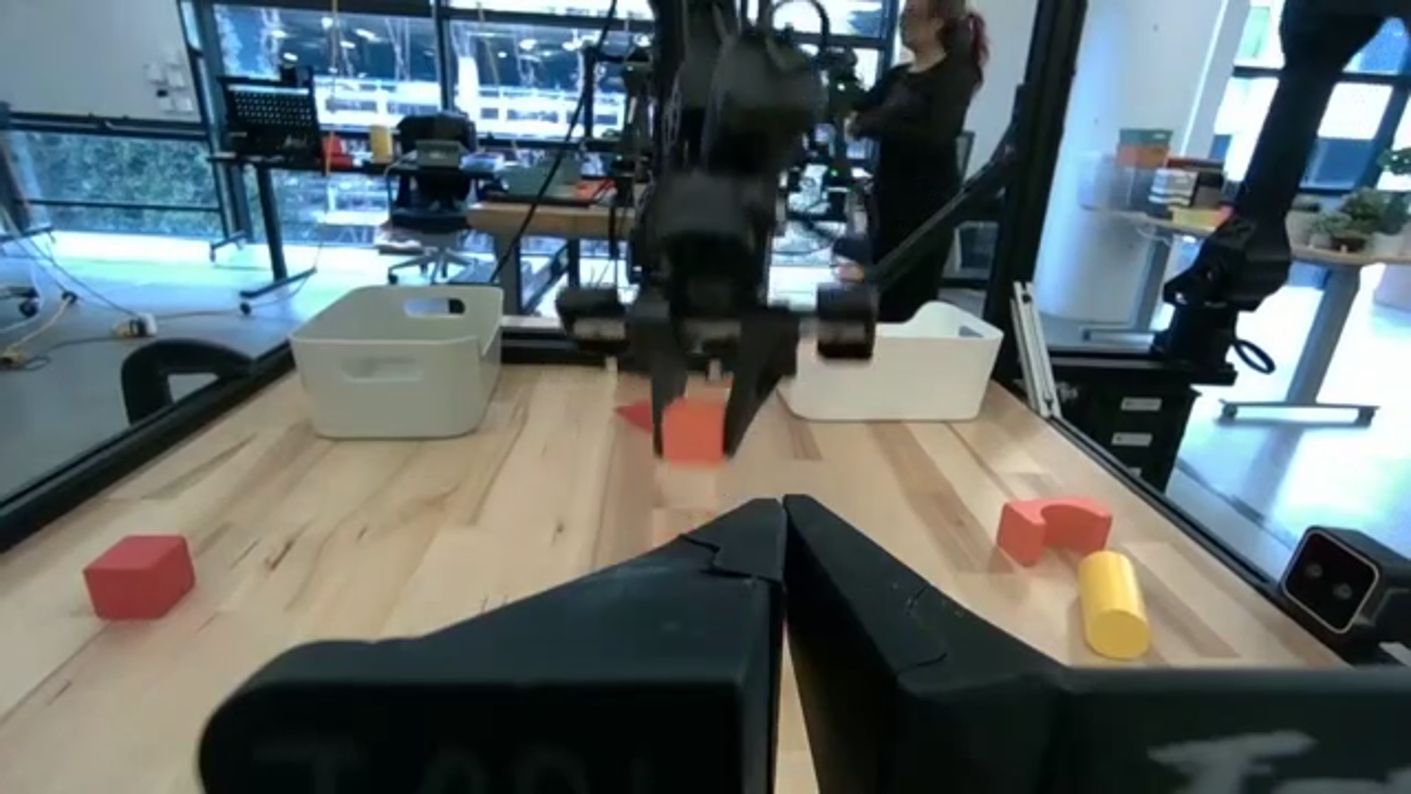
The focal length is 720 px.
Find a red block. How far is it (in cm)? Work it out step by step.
Pixel: (139, 576)
Opposite edges: (138, 537), (138, 618)
Size in pixels = 618 - 537 = 81 px
Actual size ~ 4.1 cm
Distance = focal length * actual size / size in pixels = 720 * 4.1 / 81 = 36.4 cm
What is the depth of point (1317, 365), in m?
3.12
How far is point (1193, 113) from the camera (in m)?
3.58
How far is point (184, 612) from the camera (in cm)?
36.2
